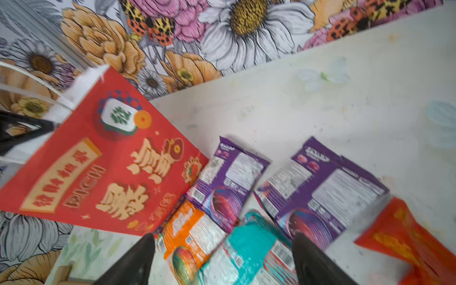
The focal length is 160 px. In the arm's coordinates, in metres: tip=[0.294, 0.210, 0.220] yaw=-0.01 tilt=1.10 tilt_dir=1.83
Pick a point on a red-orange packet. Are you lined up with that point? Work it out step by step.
Red-orange packet: pixel (404, 244)
Spot straight below the gripper: (278, 252)
Offset right in the picture ≈ 0.139 m
Offset up in the picture ≈ 0.005 m
Picture right, in the arm's axes = (cos(yaw), sin(yaw)) = (cos(-0.01), sin(-0.01)) = (1.000, -0.010)
Picture up, in the arm's axes = (-sin(yaw), cos(yaw)) = (0.010, 1.000)
Move = offset right × picture right + offset up × picture up = 0.139 × (1.000, -0.010) + 0.005 × (0.010, 1.000) = (0.139, 0.004) m
Goal = tip + move = (0.294, 0.210) + (0.139, 0.004) = (0.433, 0.214) m
Length of the move = √(0.139² + 0.004²) = 0.139 m
Lined up (within 0.02 m)? 0.139 ≥ 0.02, so no
